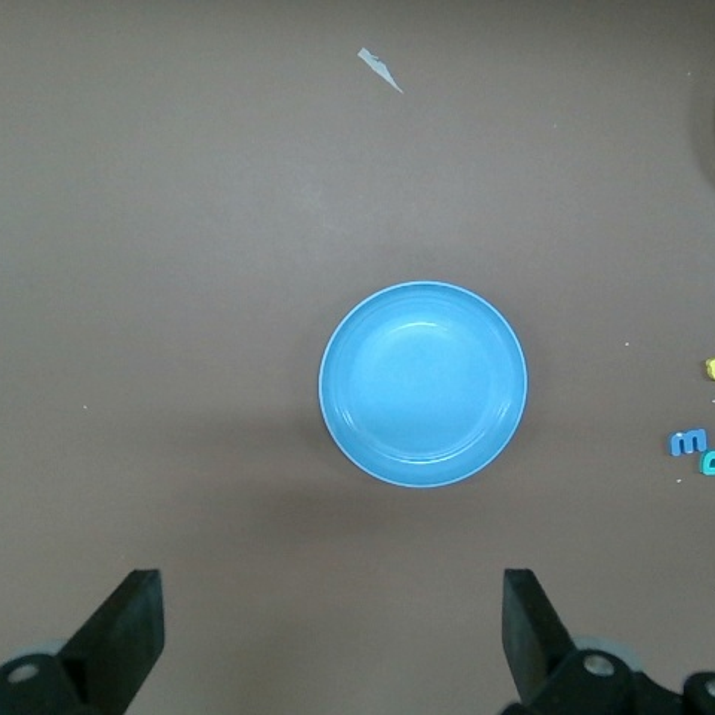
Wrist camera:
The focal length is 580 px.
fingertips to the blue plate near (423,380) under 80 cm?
Yes.

